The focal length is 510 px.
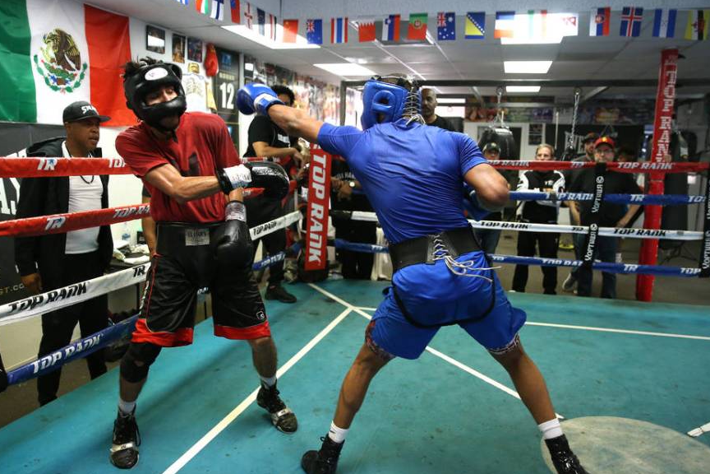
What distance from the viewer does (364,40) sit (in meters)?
5.87

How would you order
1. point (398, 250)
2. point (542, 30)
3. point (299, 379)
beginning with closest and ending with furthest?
1. point (398, 250)
2. point (299, 379)
3. point (542, 30)

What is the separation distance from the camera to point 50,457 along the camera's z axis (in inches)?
78.1

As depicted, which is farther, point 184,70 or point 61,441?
point 184,70

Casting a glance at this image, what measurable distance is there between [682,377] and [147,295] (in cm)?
284

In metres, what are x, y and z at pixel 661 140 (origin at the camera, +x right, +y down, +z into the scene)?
(3.18, -1.00, 5.37)

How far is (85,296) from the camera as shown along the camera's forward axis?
220 cm

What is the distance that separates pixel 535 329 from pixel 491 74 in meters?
8.47

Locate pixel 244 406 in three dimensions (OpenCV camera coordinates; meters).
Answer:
(-0.53, 0.82, 2.45)

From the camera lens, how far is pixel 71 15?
16.8ft

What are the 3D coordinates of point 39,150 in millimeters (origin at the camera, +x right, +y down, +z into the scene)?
(-1631, -448, 2605)

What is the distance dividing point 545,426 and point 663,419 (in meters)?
0.99

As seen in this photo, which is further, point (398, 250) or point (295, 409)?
point (295, 409)

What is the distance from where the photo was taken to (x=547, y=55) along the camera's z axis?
8.62 metres

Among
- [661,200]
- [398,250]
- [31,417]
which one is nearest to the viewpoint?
[398,250]

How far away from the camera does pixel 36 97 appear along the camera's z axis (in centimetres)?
474

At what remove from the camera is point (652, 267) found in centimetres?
412

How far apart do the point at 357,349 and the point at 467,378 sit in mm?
710

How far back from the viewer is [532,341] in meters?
3.38

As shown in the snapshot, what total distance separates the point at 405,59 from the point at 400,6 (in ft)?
11.4

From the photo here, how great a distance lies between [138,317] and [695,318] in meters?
3.94

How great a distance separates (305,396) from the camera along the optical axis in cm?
257
